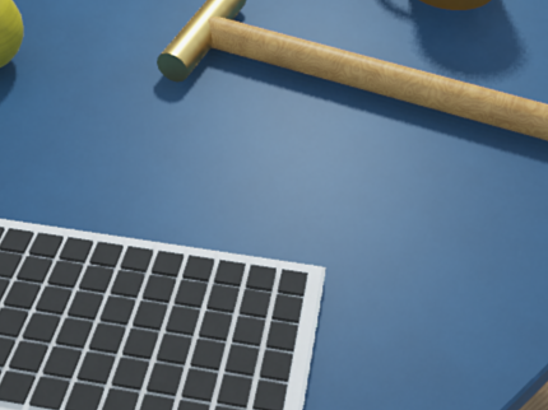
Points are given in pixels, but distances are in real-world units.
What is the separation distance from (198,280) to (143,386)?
0.074 metres

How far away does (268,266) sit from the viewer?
48.5 cm

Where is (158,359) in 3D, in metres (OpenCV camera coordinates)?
(-0.063, 0.084, 0.442)

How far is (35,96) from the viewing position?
61.2 cm

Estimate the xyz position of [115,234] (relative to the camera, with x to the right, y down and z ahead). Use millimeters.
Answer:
(-102, 19, 521)

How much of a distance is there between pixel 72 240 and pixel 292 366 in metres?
0.158

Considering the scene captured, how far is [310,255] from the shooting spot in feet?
1.684

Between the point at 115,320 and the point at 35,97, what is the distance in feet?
0.759

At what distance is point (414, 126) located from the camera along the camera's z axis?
598 mm

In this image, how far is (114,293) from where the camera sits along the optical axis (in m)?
0.471

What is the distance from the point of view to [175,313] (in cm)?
46.1

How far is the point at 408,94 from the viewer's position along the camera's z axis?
0.601 metres

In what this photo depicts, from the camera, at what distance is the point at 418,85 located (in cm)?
59.6
